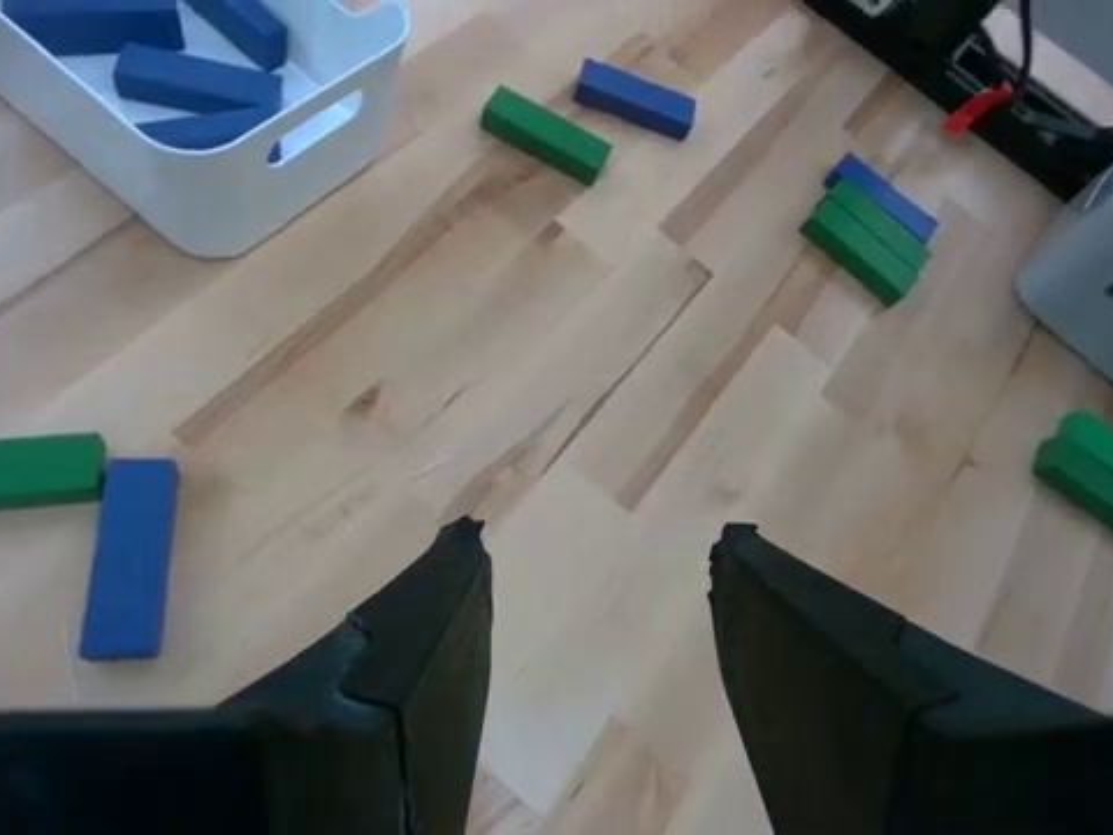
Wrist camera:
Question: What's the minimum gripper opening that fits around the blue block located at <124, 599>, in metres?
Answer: 0.025 metres

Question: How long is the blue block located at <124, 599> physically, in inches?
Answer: 2.9 inches

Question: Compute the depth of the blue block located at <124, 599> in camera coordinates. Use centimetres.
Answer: 27.3 centimetres

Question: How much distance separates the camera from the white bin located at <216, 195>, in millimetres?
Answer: 310 millimetres

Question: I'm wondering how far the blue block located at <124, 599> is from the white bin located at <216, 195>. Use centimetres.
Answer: 16.4 centimetres

